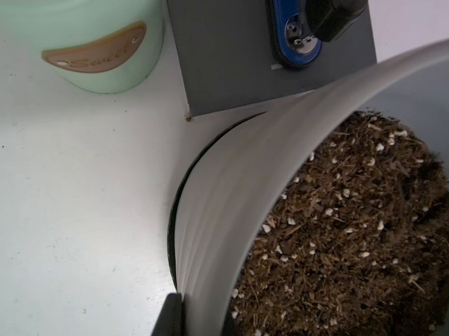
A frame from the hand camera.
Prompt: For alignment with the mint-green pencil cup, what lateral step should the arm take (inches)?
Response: left 1.8

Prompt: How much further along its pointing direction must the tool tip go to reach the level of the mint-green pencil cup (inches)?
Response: 1.8

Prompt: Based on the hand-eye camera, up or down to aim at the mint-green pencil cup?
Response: up

